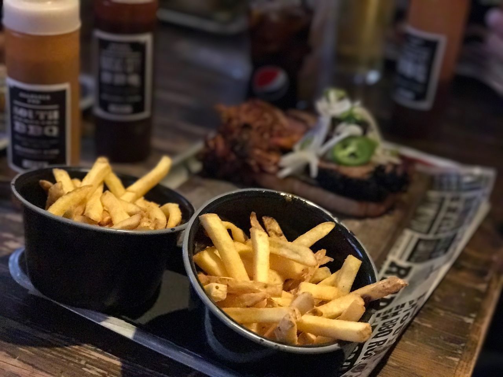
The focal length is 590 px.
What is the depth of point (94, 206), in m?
0.334
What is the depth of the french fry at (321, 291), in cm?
30.6
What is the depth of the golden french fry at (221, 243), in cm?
30.8
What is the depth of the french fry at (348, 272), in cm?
31.9
